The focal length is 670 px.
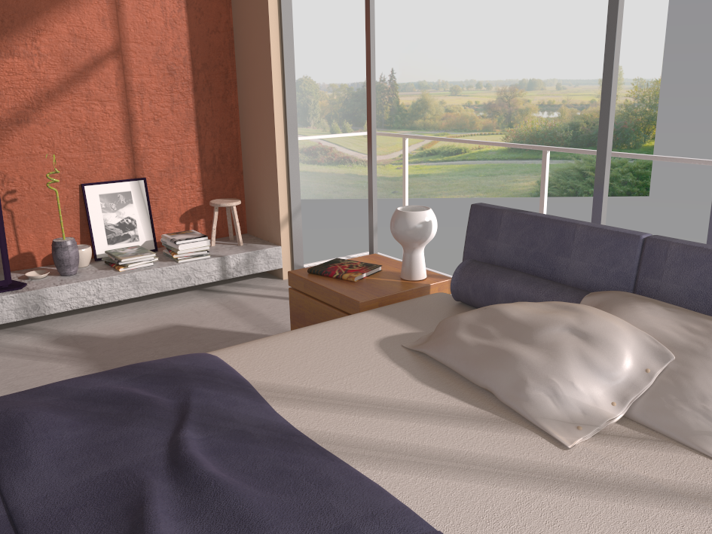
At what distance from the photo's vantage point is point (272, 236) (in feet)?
17.2

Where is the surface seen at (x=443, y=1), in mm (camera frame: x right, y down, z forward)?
(2653, -8069, 20311)

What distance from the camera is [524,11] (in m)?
20.2

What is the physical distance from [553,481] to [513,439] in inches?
8.0

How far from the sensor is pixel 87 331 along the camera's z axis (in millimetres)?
4220

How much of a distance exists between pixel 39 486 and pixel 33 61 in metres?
3.69

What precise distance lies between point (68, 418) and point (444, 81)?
2039 cm

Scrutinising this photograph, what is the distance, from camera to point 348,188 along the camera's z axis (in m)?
22.1

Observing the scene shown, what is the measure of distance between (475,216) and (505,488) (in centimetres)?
157

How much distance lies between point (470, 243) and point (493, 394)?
1099 millimetres

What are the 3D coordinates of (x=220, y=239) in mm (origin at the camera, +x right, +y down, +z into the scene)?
(-1098, -226, 5424)

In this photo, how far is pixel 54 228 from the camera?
4.72m

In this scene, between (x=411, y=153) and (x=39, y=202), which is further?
(x=411, y=153)

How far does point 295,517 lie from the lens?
4.70 ft

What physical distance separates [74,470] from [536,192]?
21298 mm

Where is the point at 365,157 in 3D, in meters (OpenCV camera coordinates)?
(0.32, -3.58, 21.77)

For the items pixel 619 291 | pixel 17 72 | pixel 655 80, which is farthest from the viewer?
pixel 655 80

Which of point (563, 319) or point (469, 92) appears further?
point (469, 92)

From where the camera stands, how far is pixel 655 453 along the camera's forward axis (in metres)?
1.69

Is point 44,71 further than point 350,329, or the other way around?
point 44,71

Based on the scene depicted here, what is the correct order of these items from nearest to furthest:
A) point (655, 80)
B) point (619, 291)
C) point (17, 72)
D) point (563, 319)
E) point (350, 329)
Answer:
1. point (563, 319)
2. point (619, 291)
3. point (350, 329)
4. point (17, 72)
5. point (655, 80)

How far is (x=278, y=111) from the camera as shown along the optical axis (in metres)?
4.90

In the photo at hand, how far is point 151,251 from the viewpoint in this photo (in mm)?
4702
